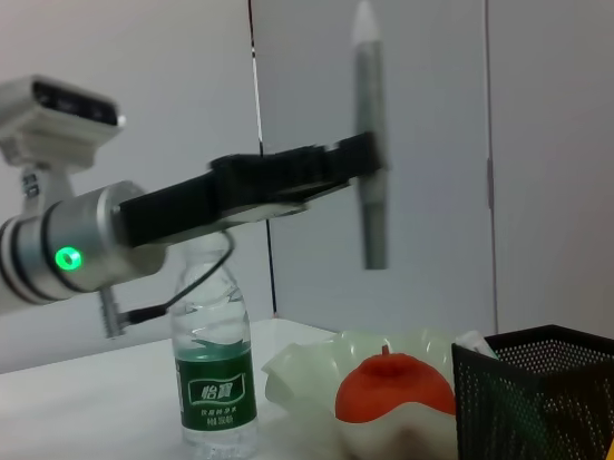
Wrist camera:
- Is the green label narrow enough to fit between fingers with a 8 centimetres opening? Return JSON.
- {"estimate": true}
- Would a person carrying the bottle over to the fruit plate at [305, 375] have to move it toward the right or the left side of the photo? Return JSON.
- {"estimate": "right"}
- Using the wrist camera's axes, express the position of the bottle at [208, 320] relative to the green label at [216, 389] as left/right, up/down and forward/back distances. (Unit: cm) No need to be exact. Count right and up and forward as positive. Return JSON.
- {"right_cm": -1, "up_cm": 5, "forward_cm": 0}
